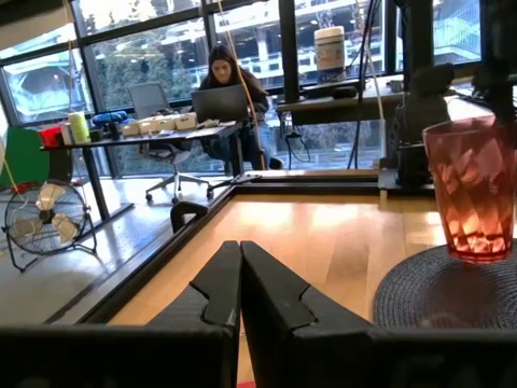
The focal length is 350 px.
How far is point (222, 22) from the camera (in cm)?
330.4
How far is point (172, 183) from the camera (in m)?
3.618
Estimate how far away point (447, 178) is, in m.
0.410
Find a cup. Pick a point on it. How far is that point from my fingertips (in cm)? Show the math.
Where the fingertips would meet: pixel (240, 258), depth: about 11.0 cm
Cup: pixel (471, 151), depth: about 38.0 cm
Ahead = object depth - fingertip depth = 38.0 - 11.0 = 27.0 cm
Right of the fingertips: about 28.1 cm
Down from the fingertips: about -7.0 cm
Straight-line distance = sqrt(ahead^2 + right^2 + down^2) = sqrt(27.0^2 + 28.1^2 + (-7.0)^2) = 39.6 cm
